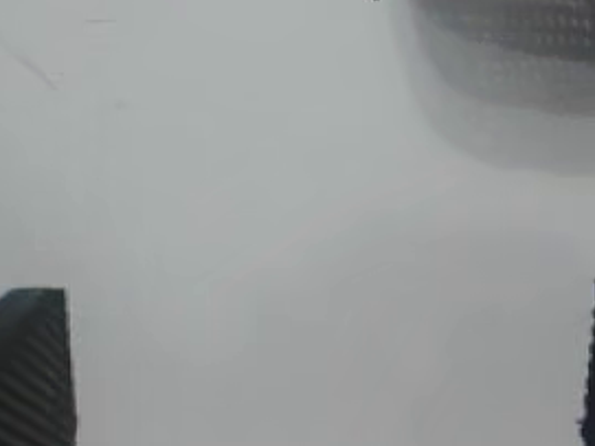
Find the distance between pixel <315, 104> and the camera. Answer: It's roughly 43.5 centimeters from the lens.
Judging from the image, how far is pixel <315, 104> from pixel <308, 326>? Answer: About 9.3 centimeters, straight-line.
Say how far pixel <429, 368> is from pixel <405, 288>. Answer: Roughly 3.0 centimeters in a straight line.
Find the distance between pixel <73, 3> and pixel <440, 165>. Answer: I get 16.3 centimeters.
